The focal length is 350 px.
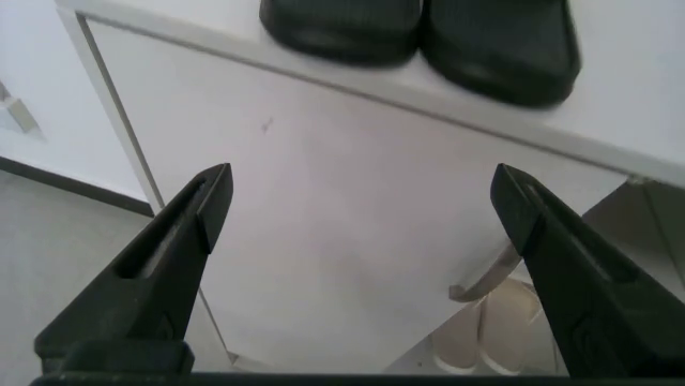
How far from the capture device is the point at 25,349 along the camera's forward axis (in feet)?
2.28

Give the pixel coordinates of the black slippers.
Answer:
(428, 32)

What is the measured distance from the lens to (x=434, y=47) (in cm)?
18.8

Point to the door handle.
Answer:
[487,281]
